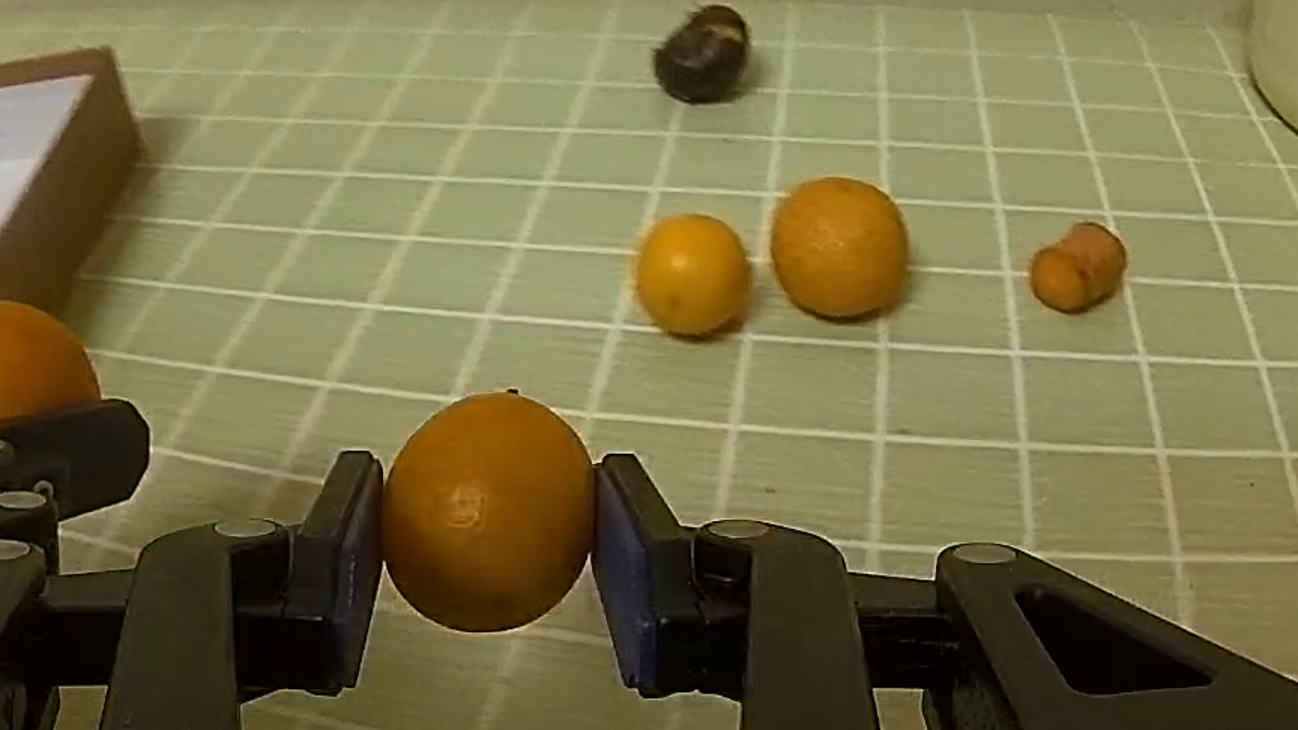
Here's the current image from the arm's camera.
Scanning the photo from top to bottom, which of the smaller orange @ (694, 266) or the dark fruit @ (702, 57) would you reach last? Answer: The smaller orange.
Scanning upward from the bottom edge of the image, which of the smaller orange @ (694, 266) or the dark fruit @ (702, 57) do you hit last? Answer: The dark fruit.
